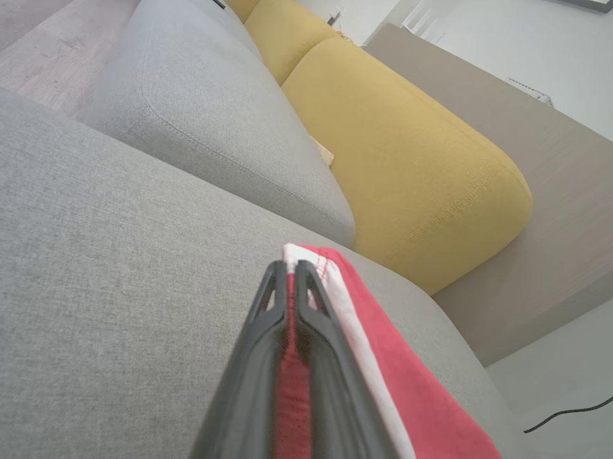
Answer this for the image: the yellow back cushion seen at (405, 160) closer to the camera than pixel (7, 278)? Return JSON. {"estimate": false}
How much greater is the camera distance to pixel (553, 26) than to pixel (140, 231) in metres? Return JSON. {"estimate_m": 1.090}
Which one is farther, camera-wise: pixel (246, 288) or pixel (72, 385)? Return JSON. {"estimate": "pixel (246, 288)"}
Check which of pixel (164, 32) and pixel (202, 225) is farther from the camera. Return JSON. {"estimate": "pixel (164, 32)"}
Find the real distance, not the image one, between pixel (164, 32) and the yellow back cushion seen at (405, 160). Use metres. Return JSON. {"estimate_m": 0.646}
Straight-line distance, pixel (72, 385) to pixel (7, 278) in metres? Return JSON. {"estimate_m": 0.057}
How much is the distance from pixel (553, 26) to pixel (140, 231) in metres? Return JSON. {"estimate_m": 1.763}
How far apart, point to point, are pixel (246, 288) and pixel (202, 225) in metres? Return JSON. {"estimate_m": 0.067}
